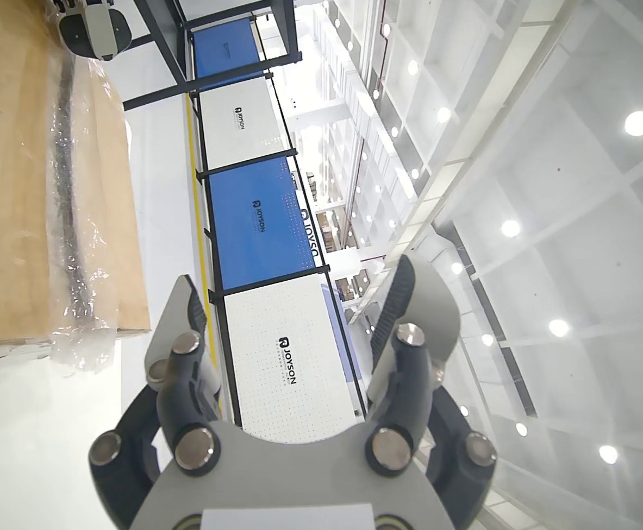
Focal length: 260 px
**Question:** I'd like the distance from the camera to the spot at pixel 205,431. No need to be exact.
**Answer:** 58 mm

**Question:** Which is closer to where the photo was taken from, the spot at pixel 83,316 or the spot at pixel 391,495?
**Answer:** the spot at pixel 391,495

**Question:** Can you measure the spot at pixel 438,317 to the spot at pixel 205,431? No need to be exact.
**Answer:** 74 mm

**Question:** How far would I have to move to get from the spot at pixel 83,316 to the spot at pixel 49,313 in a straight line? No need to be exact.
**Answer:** 27 mm

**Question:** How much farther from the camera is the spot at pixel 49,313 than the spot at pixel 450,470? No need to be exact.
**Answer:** 90 mm

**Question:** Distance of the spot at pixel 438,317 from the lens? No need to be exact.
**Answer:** 88 mm

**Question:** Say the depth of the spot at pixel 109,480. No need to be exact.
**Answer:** 60 mm

